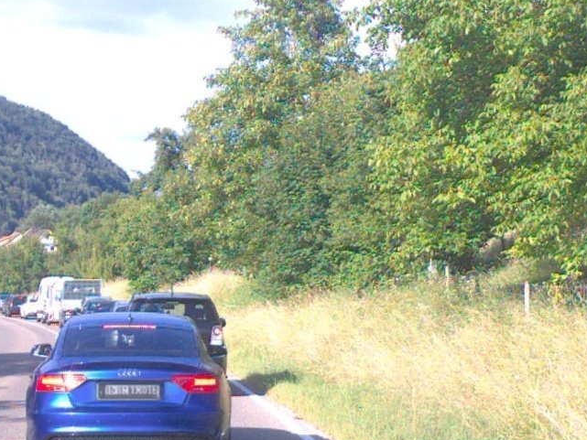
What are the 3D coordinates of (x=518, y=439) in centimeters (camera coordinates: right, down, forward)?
(217, 202, 1420)

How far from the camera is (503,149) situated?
2527cm

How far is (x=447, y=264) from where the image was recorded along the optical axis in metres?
39.7

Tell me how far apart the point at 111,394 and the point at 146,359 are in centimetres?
41

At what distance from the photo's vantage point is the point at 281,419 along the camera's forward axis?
63.8 ft

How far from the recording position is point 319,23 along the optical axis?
59.7 m

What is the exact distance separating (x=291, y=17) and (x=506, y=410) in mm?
43627

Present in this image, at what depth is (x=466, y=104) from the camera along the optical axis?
32029 mm

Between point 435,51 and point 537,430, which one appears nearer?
point 537,430

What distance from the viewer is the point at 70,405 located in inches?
480

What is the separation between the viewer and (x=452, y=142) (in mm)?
26974

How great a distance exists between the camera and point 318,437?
16.9 metres

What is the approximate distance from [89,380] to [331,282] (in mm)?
38167

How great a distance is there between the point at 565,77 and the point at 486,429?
380 inches

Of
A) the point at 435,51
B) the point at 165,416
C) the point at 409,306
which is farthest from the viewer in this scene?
the point at 409,306

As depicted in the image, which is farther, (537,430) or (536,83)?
(536,83)

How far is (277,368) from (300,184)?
74.1ft

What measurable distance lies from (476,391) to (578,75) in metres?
10.7

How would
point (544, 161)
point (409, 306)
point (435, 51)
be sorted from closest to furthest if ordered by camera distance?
point (435, 51)
point (544, 161)
point (409, 306)

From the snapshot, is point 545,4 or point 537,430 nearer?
point 537,430

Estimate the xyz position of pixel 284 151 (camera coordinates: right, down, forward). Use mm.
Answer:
(-332, -2257, 51537)

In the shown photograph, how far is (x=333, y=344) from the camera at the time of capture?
1195 inches

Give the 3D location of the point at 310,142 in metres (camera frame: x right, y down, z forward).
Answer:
(0.61, -2.57, 51.46)
